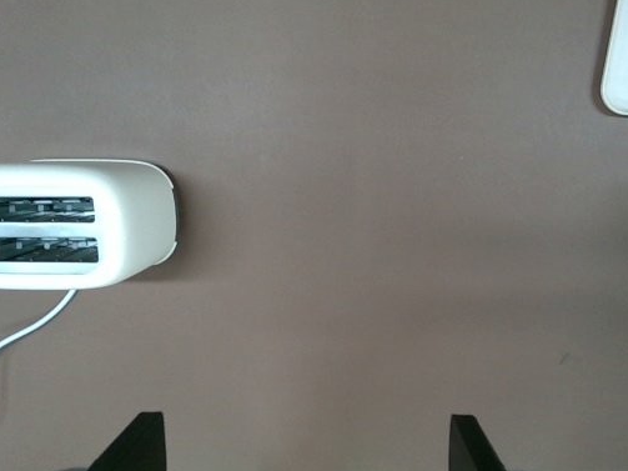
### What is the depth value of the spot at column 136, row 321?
67.5cm

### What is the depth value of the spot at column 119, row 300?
67.1cm

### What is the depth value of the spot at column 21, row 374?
69.7cm

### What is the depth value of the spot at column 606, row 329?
63.9cm

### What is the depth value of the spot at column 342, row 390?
67.3cm

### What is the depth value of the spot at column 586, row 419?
66.0cm

